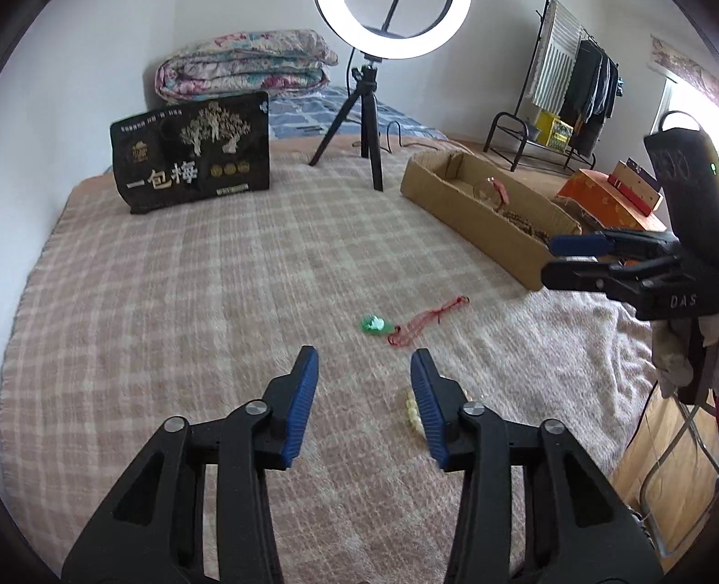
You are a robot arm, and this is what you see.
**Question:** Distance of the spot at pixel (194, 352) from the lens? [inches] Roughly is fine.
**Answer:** 8 inches.

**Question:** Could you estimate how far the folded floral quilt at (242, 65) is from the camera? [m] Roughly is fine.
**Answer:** 0.74 meters.

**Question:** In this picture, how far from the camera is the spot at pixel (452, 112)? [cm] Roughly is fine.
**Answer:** 171 centimeters.

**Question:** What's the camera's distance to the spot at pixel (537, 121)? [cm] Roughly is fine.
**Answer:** 159 centimeters.

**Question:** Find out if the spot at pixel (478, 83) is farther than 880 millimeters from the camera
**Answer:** Yes.

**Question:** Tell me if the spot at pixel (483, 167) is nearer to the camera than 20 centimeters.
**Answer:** No.

